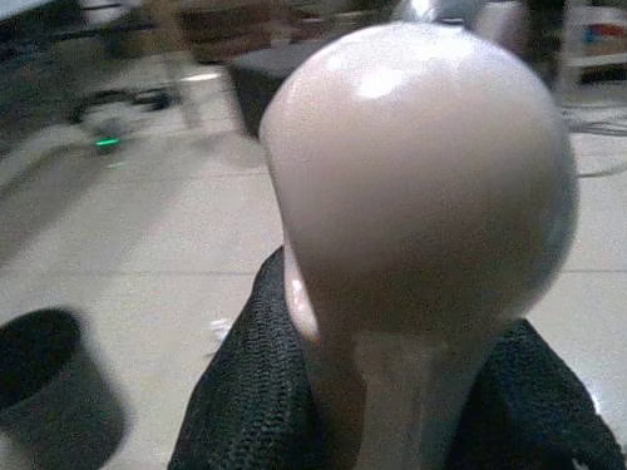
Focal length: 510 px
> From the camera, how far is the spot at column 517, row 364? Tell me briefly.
Depth: 0.06 metres.
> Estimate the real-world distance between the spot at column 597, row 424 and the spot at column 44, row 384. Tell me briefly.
Looks like 1.10 metres.
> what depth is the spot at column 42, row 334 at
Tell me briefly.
Around 0.96 metres.
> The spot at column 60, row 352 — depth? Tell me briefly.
That's 0.96 metres.
